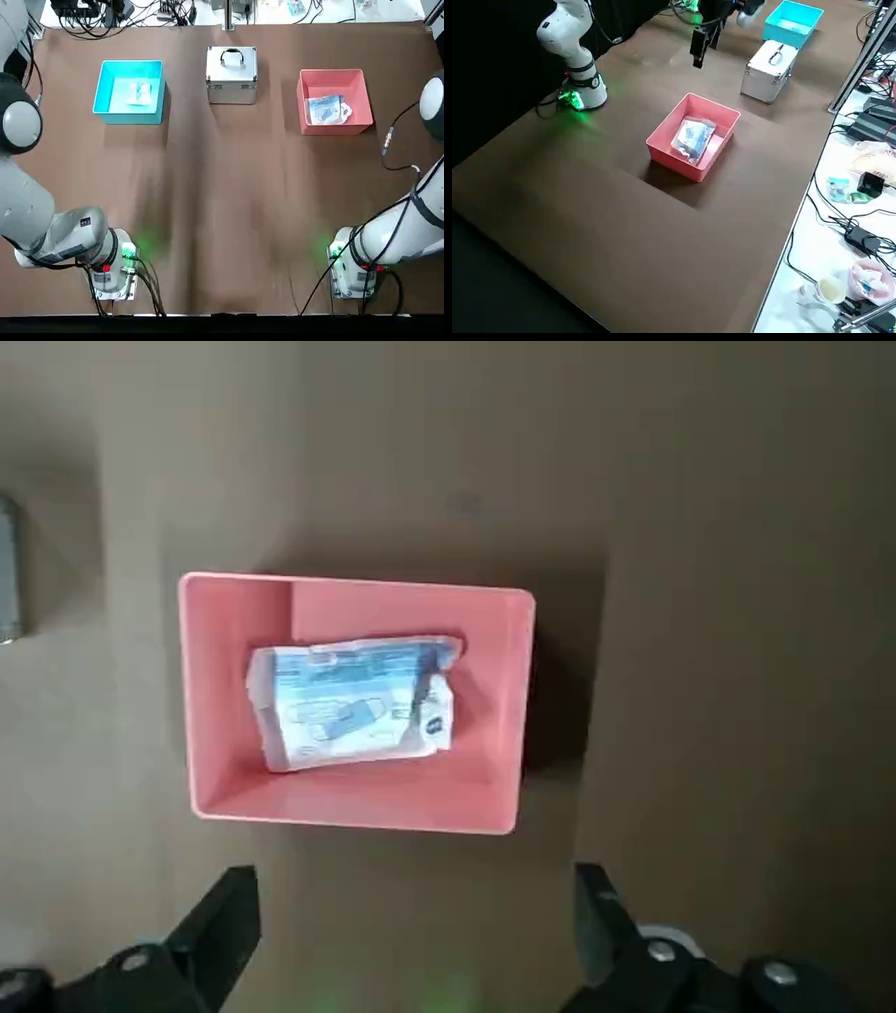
Prompt: How far is the slick flat plastic-wrapped new mask at column 359, row 702 to the surface at column 67, row 848 (centimeters)? A rough figure will do.
Response: approximately 37 centimeters

Prompt: Give me the range from the camera to the salmon-pink box at column 504, row 703. (Unit: centimeters) A rough figure will do.
Response: approximately 53 centimeters

Prompt: Report the point-to-point distance between the salmon-pink box at column 504, row 703 and the surface at column 193, row 971. (Unit: centimeters) A rough figure will do.
Response: approximately 44 centimeters

Prompt: need distance the surface at column 75, row 711 to the surface at column 81, row 580
(Unit: centimeters) A rough figure will do.
Response: approximately 13 centimeters

Prompt: Guess how far the slick flat plastic-wrapped new mask at column 359, row 702 is from the lens. (Unit: centimeters) A rough figure will do.
Response: approximately 51 centimeters

Prompt: Depth estimate for the surface at column 320, row 504, please. (Unit: centimeters) A rough figure will do.
Response: approximately 48 centimeters

